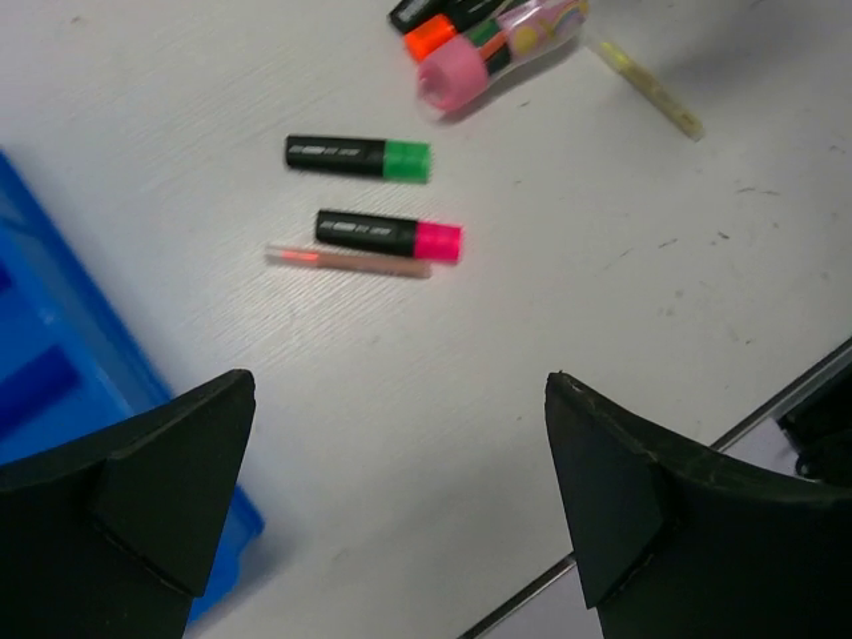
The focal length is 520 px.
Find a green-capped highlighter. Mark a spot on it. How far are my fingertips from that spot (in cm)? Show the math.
Where the fingertips would meet: at (397, 383), depth ≈ 14.9 cm
Green-capped highlighter: at (357, 157), depth ≈ 37.4 cm
Ahead = object depth - fingertip depth = 37.4 - 14.9 = 22.5 cm
Right of the fingertips ≈ -3.7 cm
Down from the fingertips ≈ -13.6 cm
Distance = sqrt(ahead^2 + right^2 + down^2) = sqrt(22.5^2 + (-3.7)^2 + (-13.6)^2) = 26.5 cm
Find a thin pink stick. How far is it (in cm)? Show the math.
Position in the image: (346, 260)
Edge pixels: (265, 253), (430, 270)
Size in the image = sqrt((430 - 265)^2 + (270 - 253)^2) = 166 px
Physical size ≈ 12.0 cm
Depth = focal length * physical size / size in the image = 520 * 12.0 / 166 = 37.6 cm
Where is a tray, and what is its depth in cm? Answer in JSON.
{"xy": [53, 386], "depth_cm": 34.9}
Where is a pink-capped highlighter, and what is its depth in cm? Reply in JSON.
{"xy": [389, 234], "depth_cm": 37.0}
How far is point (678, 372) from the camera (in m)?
0.394
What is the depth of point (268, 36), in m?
0.390
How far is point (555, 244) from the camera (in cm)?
39.4
